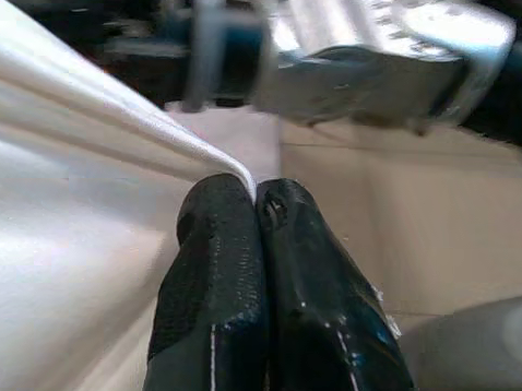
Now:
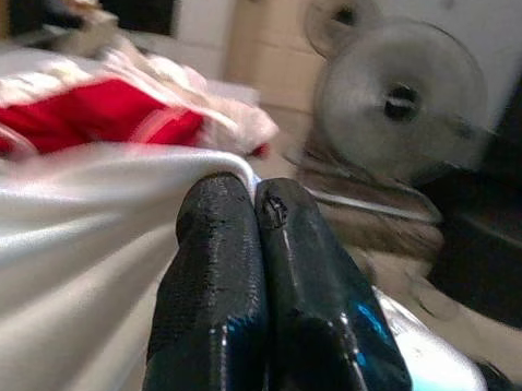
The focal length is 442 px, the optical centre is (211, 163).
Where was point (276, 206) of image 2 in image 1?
on the gripper
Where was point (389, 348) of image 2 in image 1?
on the gripper
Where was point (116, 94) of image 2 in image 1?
out of view
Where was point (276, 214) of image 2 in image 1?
on the gripper
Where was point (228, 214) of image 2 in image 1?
on the gripper
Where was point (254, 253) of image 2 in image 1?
on the gripper
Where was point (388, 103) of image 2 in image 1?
out of view
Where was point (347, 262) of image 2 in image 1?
on the gripper
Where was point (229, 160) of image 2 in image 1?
on the gripper
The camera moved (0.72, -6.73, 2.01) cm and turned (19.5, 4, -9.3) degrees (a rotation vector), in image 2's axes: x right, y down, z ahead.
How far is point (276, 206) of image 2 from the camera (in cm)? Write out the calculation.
Match in image 1: it moves with the camera, so can't triangulate
Depth ≈ 7.6 cm
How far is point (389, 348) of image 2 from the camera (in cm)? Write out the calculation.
Match in image 1: it moves with the camera, so can't triangulate
Depth ≈ 6.2 cm
